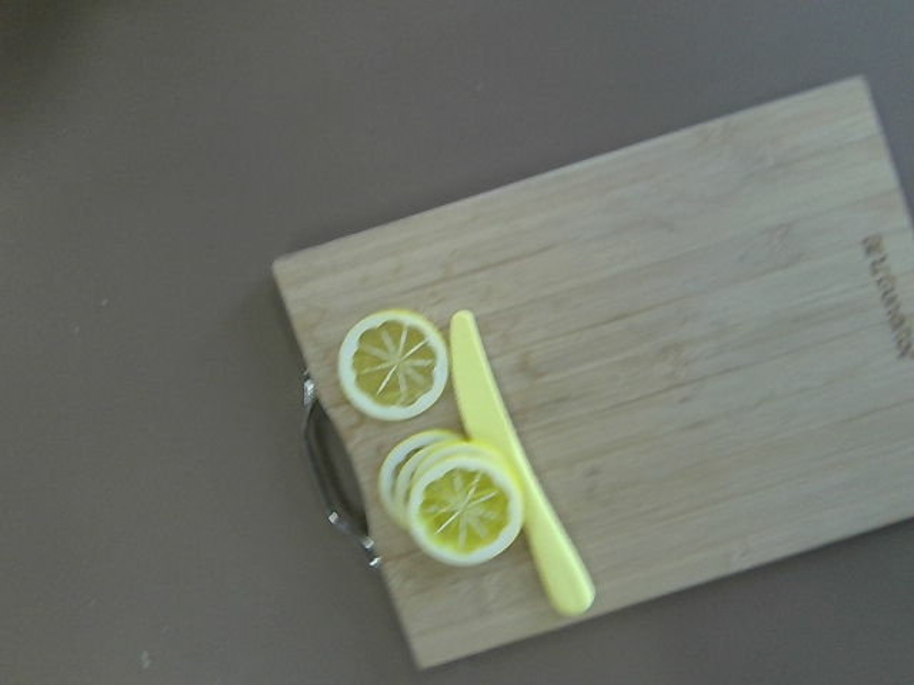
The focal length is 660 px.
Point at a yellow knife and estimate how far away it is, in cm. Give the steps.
Pixel: (563, 574)
Opposite edges: (450, 329), (576, 614)
Size in pixels = √((576 − 450)² + (614 − 329)²) = 312 px
Real size ≈ 16.6 cm
Depth = focal length × real size / size in pixels = 660 × 16.6 / 312 = 35.1 cm
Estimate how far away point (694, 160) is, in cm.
35.0
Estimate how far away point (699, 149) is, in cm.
35.0
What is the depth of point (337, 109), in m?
0.364
